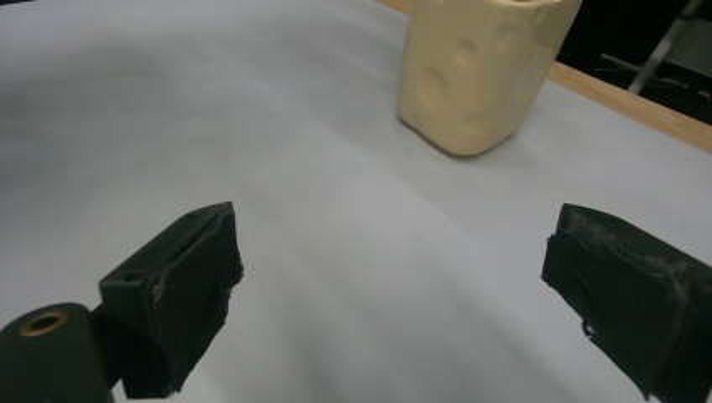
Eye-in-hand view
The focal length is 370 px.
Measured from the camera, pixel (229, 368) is 16.3 centimeters away.
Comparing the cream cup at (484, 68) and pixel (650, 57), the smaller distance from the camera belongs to the cream cup at (484, 68).
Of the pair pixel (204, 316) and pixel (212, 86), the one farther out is pixel (212, 86).
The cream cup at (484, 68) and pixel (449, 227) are 9.7 centimeters apart.
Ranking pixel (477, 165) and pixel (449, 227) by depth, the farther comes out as pixel (477, 165).
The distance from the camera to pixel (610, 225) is 7.4 centimeters.
